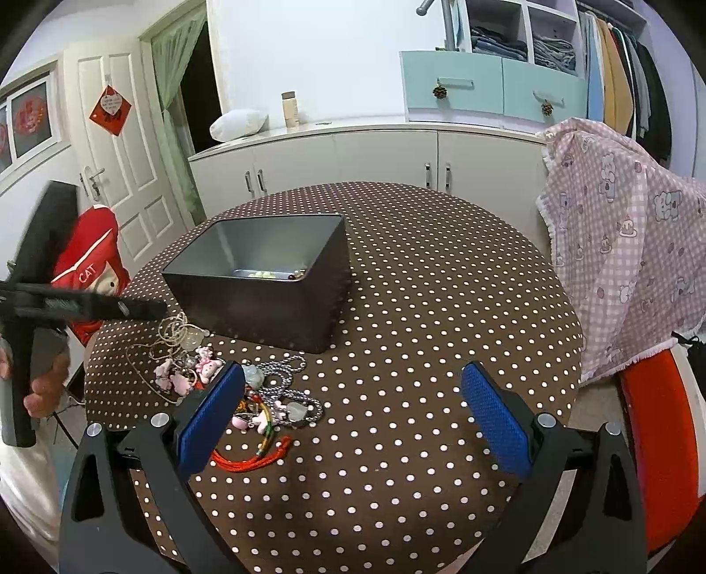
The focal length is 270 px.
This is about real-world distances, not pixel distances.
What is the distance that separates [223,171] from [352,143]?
24.55 inches

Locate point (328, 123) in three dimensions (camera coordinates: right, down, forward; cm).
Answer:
(-11.3, -76.1, 109.7)

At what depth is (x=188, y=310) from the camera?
0.697 ft

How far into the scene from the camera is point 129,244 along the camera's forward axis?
1408 mm

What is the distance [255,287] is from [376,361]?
0.316ft

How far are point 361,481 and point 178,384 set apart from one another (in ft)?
0.499

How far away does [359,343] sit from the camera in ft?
0.661

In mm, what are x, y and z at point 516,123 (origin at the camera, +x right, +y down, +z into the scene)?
(606, -608, 740)

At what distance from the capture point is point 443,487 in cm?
11.4

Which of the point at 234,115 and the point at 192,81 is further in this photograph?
the point at 192,81

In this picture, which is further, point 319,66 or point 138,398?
point 319,66

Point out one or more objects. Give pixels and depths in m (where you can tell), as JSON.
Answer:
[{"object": "pale pendant", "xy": [193, 338], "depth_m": 0.219}, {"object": "round table", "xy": [441, 309], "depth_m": 0.218}, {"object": "pink checked cloth", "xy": [618, 247]}, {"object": "dark metal box", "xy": [264, 282], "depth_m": 0.162}, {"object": "red cushion", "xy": [88, 264]}, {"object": "red cord", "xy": [253, 462]}]

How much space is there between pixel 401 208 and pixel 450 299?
7.88 inches

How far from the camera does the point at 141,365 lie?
0.195 metres

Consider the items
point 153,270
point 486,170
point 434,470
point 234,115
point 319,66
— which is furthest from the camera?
point 234,115

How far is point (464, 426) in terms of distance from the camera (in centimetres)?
14.1

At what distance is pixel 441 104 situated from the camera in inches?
30.95

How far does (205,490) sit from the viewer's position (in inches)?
4.57
